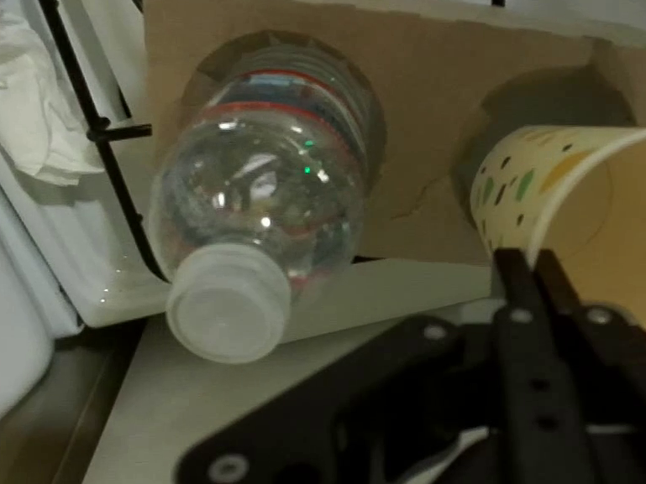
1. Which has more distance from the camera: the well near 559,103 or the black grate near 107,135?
the black grate
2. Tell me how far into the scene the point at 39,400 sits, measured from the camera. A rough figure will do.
approximately 49 cm
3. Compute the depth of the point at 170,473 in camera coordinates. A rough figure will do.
approximately 39 cm
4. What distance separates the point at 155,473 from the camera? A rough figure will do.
approximately 40 cm
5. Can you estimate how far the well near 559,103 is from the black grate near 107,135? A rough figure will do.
approximately 23 cm
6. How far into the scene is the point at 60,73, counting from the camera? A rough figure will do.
approximately 36 cm
